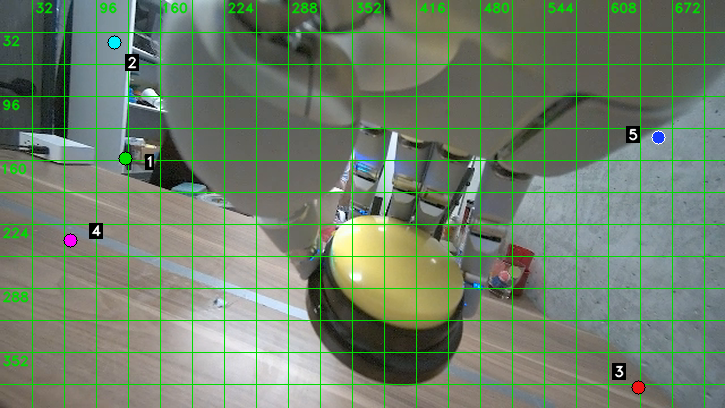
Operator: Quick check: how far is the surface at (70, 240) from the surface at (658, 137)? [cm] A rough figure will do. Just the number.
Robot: 103
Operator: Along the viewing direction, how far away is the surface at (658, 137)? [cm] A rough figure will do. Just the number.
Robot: 50
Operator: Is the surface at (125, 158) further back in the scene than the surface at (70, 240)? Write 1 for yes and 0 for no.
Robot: 1
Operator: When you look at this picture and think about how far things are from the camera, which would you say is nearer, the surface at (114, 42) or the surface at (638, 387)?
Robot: surface at (638, 387)
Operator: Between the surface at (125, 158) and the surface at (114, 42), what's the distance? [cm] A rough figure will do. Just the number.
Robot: 58
